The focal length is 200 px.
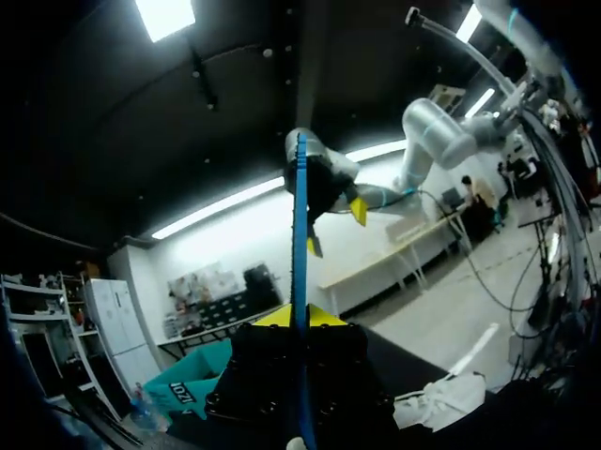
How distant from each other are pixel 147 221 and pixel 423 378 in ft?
13.13

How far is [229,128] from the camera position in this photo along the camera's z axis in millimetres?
2487

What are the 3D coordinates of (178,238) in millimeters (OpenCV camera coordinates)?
(-2285, 161, 3205)

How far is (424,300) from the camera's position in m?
2.13

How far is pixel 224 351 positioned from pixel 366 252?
2.90 meters

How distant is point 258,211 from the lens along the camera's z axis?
331.0 cm

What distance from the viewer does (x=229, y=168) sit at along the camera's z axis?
3115mm

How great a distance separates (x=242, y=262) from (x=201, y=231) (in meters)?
0.99

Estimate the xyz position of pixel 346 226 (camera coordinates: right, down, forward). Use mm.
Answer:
(759, -60, 3307)

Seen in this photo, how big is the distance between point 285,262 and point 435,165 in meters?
3.96

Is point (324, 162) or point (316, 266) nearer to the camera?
point (324, 162)

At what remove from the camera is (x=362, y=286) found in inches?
120.54

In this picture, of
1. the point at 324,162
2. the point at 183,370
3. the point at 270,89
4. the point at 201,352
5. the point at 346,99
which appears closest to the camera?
the point at 324,162

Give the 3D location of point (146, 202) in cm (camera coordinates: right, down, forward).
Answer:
(-286.1, -50.2, 284.2)

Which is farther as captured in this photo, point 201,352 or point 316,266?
point 316,266

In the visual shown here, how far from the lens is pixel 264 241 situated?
3.17 metres

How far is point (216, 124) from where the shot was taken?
7.506 ft

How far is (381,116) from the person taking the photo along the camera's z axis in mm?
3410

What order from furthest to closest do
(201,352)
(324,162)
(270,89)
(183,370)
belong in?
(270,89) > (201,352) > (183,370) > (324,162)

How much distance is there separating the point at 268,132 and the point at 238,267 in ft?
7.37

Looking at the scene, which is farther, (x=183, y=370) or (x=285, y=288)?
(x=285, y=288)

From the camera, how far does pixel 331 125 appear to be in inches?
127.60

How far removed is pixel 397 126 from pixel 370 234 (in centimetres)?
244.6
